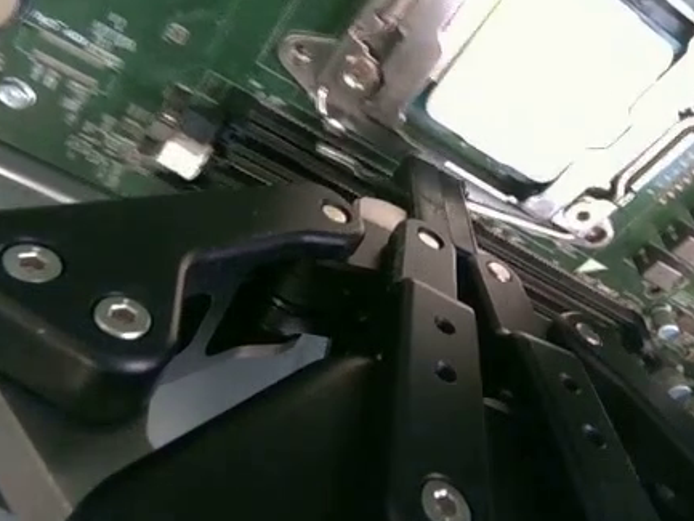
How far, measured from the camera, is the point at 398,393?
0.07 metres

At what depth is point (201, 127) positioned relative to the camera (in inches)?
5.51

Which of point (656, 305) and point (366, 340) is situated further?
point (656, 305)

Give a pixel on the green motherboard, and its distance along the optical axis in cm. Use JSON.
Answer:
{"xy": [106, 55], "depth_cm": 14.8}

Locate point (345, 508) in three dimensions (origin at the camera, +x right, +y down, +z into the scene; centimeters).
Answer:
(0.0, 2.6, 6.7)

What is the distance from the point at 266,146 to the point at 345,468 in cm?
10.2

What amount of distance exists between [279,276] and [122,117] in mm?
79

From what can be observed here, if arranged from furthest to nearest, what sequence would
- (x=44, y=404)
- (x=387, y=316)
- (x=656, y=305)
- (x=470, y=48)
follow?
(x=656, y=305), (x=470, y=48), (x=387, y=316), (x=44, y=404)

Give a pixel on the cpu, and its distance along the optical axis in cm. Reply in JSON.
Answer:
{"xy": [550, 48], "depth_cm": 13.3}

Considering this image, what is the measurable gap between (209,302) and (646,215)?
12.9 cm

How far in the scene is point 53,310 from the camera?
0.07 metres

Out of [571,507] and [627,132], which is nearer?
[571,507]

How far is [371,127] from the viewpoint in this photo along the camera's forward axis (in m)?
0.15

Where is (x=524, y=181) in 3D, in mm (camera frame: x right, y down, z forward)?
(46, -20, 161)

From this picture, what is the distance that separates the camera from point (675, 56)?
13.5cm

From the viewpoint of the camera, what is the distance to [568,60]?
0.441 feet

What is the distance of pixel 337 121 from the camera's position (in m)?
0.15

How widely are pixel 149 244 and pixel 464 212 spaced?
0.08 meters

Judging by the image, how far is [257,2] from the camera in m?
0.14
